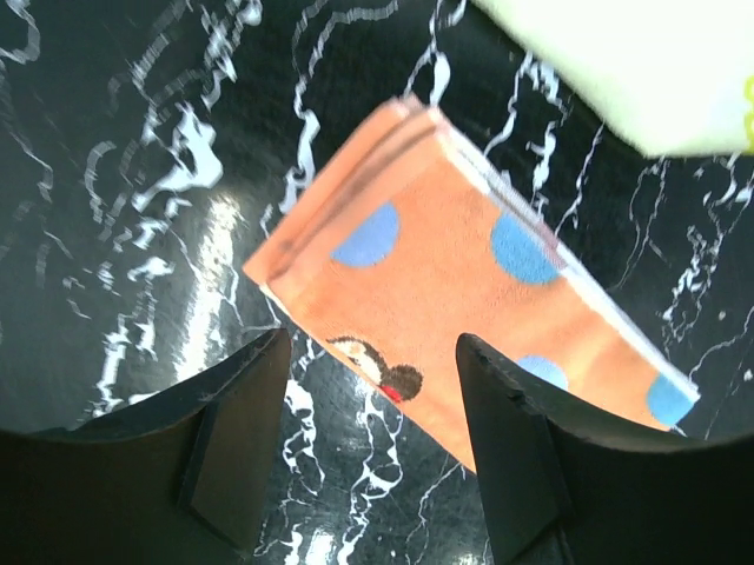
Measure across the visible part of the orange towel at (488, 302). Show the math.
Real size ≈ 12.3 cm
Edges: (392, 399), (554, 238)
Size in pixels = sqrt((554 - 392)^2 + (399 - 238)^2) = 228 px
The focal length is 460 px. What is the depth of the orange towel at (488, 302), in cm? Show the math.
Depth = focal length * real size / size in pixels = 460 * 12.3 / 228 = 24.8 cm
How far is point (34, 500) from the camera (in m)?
0.045
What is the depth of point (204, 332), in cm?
25.1
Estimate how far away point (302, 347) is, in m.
0.259
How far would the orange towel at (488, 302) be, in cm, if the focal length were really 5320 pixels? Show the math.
Depth = focal length * real size / size in pixels = 5320 * 12.3 / 228 = 287.0 cm
